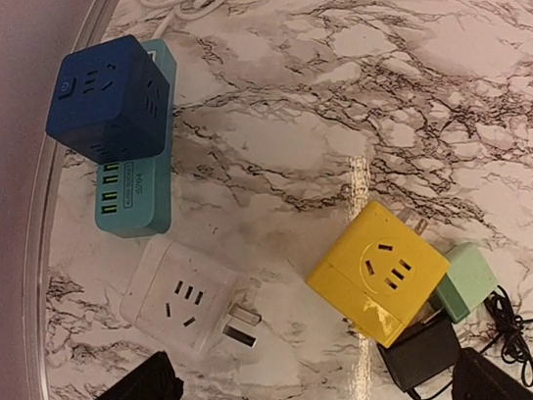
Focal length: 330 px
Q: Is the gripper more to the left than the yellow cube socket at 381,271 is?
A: yes
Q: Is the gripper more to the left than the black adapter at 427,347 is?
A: yes
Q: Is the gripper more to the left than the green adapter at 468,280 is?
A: yes
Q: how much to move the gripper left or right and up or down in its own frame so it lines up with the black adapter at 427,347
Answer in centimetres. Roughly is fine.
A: right: 7 centimetres, down: 8 centimetres
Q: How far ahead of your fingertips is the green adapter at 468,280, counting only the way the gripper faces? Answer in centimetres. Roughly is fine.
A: ~10 centimetres
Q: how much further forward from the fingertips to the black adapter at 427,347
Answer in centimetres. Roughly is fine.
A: ~7 centimetres
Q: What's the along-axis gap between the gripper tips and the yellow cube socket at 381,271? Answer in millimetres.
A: ~76 millimetres
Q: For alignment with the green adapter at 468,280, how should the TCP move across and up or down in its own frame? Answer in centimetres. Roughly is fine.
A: right: 10 centimetres, down: 4 centimetres
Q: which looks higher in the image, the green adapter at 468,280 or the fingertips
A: the green adapter at 468,280
